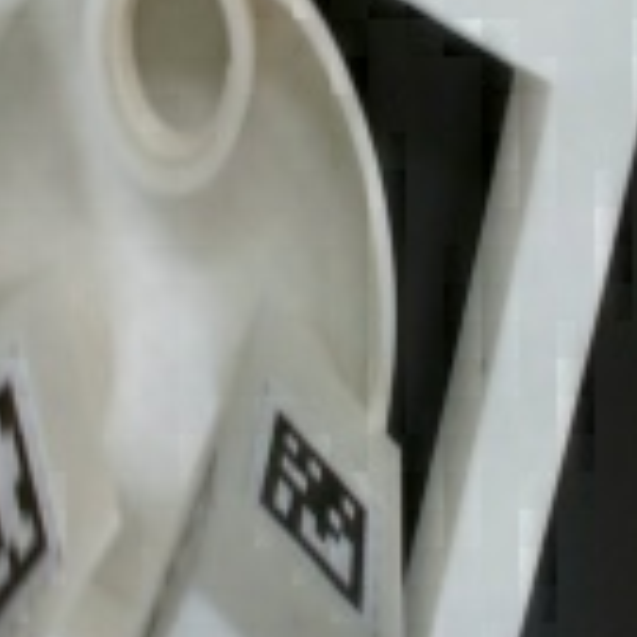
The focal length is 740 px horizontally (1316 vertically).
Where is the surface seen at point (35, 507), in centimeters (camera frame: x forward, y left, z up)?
(14.1, 5.2, -2.0)

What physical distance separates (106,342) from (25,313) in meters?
0.035

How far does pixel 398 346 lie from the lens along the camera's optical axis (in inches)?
7.62

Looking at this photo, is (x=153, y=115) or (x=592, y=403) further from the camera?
(x=592, y=403)

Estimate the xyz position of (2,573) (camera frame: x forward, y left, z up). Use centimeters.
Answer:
(13.2, 5.4, -2.5)

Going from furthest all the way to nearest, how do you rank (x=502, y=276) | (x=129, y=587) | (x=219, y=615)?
(x=129, y=587), (x=502, y=276), (x=219, y=615)

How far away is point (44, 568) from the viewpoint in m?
0.142

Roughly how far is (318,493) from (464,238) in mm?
77

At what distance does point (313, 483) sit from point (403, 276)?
2.70 inches

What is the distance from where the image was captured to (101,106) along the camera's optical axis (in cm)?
15.6

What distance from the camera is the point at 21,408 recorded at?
5.56 inches

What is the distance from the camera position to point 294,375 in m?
0.146

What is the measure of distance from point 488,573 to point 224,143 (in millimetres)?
81

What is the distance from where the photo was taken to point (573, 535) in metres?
0.202

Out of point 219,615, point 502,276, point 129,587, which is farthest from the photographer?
point 129,587

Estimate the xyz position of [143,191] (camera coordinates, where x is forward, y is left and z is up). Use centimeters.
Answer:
(17.7, 4.0, 1.7)

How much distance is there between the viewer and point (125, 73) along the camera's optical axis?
16.5cm

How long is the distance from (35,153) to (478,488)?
4.29 inches

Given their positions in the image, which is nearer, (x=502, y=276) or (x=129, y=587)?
(x=502, y=276)

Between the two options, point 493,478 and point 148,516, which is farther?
point 148,516

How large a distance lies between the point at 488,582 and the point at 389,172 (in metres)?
0.062

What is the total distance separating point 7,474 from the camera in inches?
5.35

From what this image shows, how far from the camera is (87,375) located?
160 millimetres
